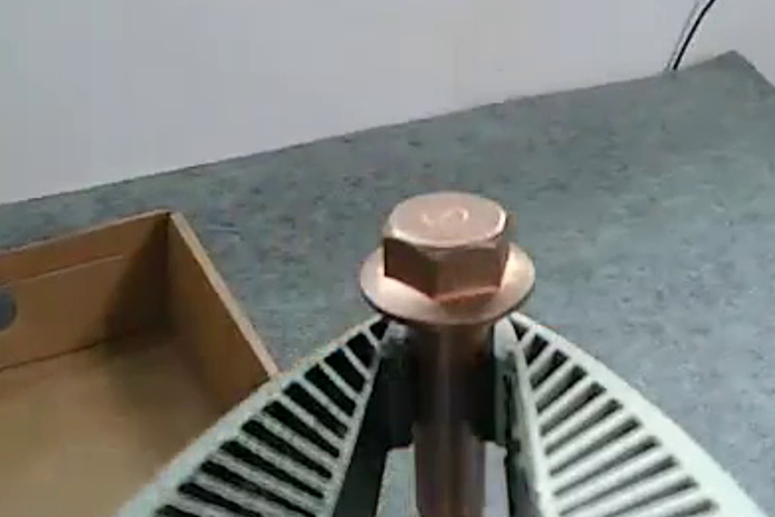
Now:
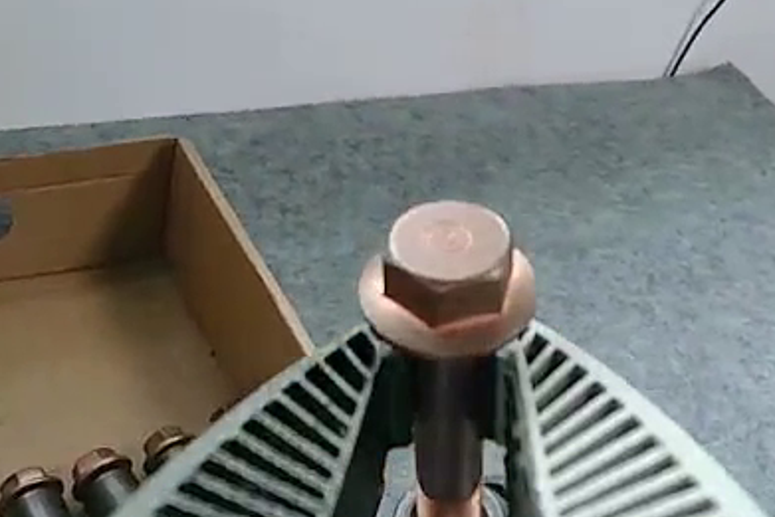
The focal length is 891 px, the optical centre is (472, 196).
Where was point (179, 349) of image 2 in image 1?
[187, 420]
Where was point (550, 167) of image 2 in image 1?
[552, 184]
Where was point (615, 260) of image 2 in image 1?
[622, 279]
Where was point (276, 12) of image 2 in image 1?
[263, 59]
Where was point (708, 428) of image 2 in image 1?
[723, 454]
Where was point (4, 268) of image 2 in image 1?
[11, 354]
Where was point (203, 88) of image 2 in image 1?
[198, 140]
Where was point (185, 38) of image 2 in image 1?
[174, 95]
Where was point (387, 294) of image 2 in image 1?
moved
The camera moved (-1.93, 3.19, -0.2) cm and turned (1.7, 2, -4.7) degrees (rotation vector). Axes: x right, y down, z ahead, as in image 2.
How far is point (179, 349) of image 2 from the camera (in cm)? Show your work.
Same point in image 1: (187, 420)
Lens distortion: small
Without the rotation = (187, 420) rotated by (-1.7, -2, 4.7) degrees = (131, 425)
Parallax in y = 425 - 349 = 76 px
Pixels from centre = 425 - 196 = 229 px
Depth = (focal length * move down - pixels from centre * move ahead) / parallax = (891 * 3.19 - 229 * (-0.2)) / 76 = (2842.29 - (-45.8)) / 76 = 2888.09 / 76 = 38.0 cm
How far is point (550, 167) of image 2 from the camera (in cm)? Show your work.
Same point in image 1: (552, 184)
Lens distortion: small
Without the rotation = (552, 184) rotated by (-1.7, -2, 4.7) degrees = (520, 216)
Parallax in y = 216 - 167 = 49 px
Pixels from centre = 216 - 196 = 20 px
Depth = (focal length * move down - pixels from centre * move ahead) / parallax = (891 * 3.19 - 20 * (-0.2)) / 49 = (2842.29 - (-4)) / 49 = 2846.29 / 49 = 58.1 cm
